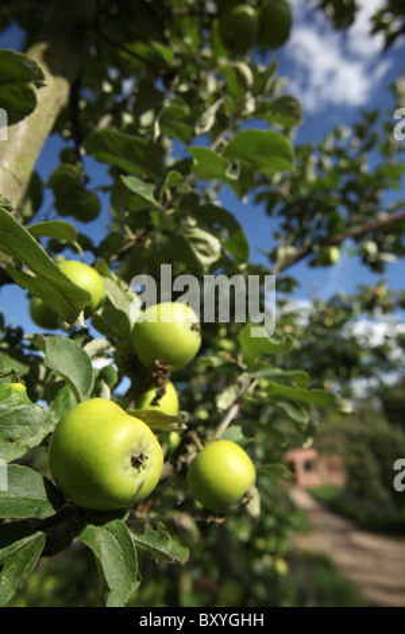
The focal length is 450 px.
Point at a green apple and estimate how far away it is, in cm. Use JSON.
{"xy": [104, 456], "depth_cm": 24.9}
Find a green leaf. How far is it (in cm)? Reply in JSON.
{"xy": [114, 557], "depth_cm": 24.7}
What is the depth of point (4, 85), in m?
0.321
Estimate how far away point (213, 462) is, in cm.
33.5
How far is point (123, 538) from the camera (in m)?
0.253
